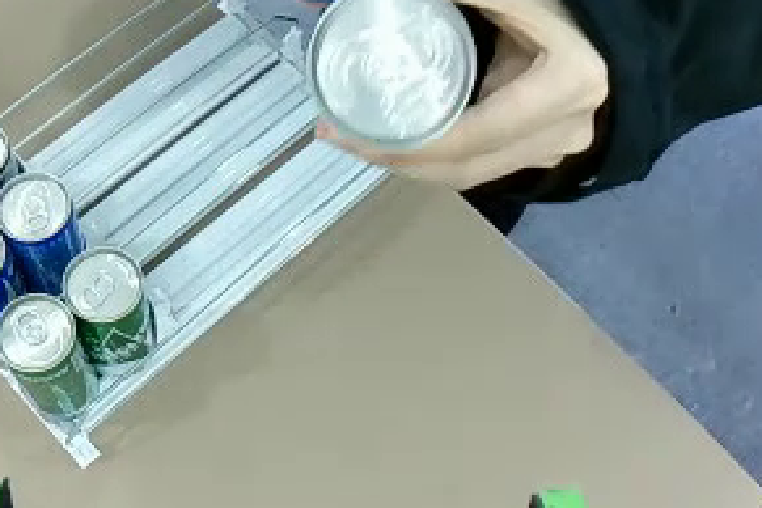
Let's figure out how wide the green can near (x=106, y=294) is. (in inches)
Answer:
2 inches.
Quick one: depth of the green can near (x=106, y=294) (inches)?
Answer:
23 inches.
